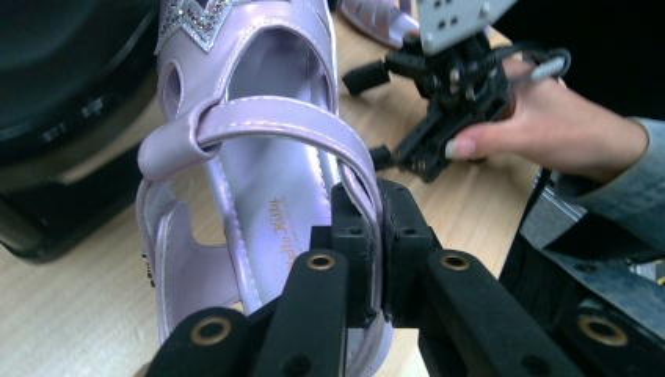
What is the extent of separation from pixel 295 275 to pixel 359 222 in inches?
1.02

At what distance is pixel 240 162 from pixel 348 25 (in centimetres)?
30.3

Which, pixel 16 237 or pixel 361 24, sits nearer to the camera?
pixel 16 237

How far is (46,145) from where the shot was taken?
0.126 metres

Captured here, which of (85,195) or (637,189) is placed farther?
(637,189)

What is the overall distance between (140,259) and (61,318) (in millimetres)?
47

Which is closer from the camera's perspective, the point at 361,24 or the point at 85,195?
the point at 85,195

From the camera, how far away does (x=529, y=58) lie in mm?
257

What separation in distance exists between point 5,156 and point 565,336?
0.559ft

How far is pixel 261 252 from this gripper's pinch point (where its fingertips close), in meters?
0.044

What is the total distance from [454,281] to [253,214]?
91 millimetres

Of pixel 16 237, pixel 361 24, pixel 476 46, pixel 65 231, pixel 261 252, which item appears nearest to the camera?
pixel 261 252

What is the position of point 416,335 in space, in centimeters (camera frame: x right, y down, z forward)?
(5.8, 10.2, 23.7)

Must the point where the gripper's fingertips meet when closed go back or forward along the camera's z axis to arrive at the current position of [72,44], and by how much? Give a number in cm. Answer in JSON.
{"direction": "forward", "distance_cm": 2.6}

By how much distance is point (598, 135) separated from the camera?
24.4cm

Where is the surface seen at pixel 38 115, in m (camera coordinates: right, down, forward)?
(-0.109, -0.027, 0.125)

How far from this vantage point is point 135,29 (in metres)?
0.148

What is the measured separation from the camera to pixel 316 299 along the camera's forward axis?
61 millimetres

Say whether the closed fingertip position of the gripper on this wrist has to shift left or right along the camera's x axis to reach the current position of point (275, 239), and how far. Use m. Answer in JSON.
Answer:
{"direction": "left", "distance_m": 0.032}

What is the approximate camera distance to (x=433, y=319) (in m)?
0.074

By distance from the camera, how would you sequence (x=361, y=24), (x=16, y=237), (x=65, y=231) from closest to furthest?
(x=16, y=237)
(x=65, y=231)
(x=361, y=24)

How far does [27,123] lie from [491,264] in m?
0.305

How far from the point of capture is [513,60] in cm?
25.4

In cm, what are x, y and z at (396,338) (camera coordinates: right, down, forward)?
(4.3, 10.2, 23.2)

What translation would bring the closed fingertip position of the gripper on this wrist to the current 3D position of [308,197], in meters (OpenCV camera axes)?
(-0.020, -0.004, 0.025)

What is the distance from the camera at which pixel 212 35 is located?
0.306 ft

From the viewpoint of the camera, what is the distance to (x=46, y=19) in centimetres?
13.6
